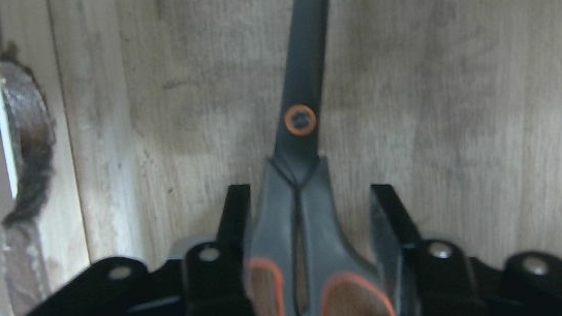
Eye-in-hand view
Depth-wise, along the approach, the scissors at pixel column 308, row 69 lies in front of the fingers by 2.1 centimetres.
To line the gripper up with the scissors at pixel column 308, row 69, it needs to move 0.1 centimetres left.
